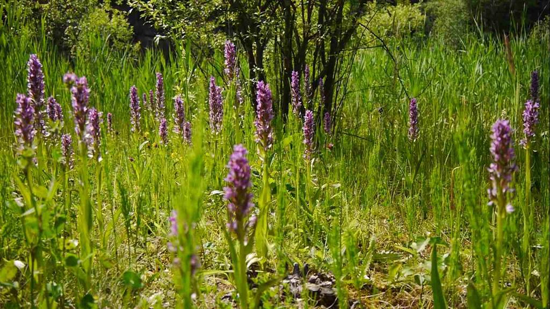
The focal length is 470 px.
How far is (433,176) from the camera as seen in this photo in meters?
1.51

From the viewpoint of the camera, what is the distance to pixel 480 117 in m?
3.13

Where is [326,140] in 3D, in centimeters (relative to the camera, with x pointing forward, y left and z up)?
(288, -31, 9)

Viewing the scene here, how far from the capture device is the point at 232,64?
226 cm

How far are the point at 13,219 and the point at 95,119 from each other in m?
0.48

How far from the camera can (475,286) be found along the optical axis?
112cm

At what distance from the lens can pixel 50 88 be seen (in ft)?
10.6

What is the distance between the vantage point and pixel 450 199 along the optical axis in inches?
59.5

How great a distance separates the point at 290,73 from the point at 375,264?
1.76 metres

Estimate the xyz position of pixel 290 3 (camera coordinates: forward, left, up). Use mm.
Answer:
(3000, -97, 961)

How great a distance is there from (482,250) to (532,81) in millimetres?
1375

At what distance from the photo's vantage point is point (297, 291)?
1.45m

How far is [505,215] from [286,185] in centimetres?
119

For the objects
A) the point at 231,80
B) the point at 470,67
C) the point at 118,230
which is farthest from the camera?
the point at 470,67

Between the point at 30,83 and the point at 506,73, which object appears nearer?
the point at 30,83

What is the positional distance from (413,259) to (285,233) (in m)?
0.52

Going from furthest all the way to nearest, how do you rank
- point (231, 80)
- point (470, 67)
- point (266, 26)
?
point (470, 67) > point (266, 26) > point (231, 80)

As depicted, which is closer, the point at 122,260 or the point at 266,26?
the point at 122,260

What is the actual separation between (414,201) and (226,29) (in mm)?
2410

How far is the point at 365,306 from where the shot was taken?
1456mm

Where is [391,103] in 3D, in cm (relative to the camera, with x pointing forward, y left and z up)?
(380, -94, 41)

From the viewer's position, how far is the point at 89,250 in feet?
4.39

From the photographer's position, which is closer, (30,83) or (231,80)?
(30,83)
